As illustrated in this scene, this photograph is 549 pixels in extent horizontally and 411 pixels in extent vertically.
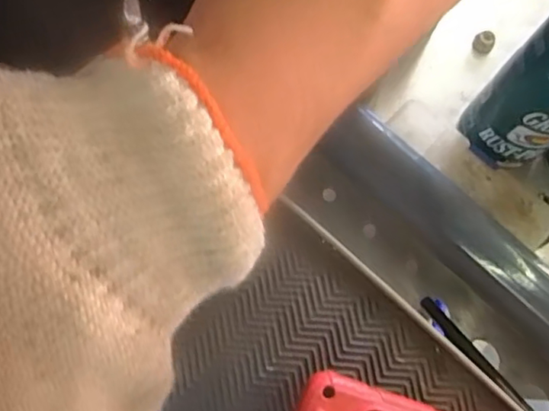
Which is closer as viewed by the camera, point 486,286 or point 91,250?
point 91,250

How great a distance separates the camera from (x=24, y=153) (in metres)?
0.12

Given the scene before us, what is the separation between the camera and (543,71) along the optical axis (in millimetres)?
363

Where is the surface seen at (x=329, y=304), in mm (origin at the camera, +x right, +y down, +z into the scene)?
(30, 57, 329)

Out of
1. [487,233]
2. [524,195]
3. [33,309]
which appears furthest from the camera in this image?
[524,195]

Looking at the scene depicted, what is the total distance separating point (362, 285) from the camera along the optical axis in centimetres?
33.5

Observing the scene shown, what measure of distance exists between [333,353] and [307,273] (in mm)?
47

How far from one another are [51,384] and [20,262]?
2.6cm

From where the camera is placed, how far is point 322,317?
32.7 centimetres

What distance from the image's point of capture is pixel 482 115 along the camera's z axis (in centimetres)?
43.3

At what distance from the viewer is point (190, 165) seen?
0.422ft

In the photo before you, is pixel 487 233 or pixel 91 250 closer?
pixel 91 250

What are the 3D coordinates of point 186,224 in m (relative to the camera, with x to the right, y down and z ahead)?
(-0.021, 0.005, 0.132)

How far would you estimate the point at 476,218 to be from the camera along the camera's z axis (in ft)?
1.21

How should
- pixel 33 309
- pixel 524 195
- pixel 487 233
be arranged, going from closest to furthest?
pixel 33 309 < pixel 487 233 < pixel 524 195

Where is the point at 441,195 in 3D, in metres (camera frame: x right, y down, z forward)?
(0.102, -0.005, 0.372)

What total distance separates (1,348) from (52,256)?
2.0cm

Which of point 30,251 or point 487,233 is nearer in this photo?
point 30,251

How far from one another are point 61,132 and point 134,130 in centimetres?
1.5

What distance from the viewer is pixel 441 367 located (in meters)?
0.33

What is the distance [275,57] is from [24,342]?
3.48 inches

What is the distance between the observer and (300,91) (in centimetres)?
15.1

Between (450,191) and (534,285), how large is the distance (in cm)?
7.4
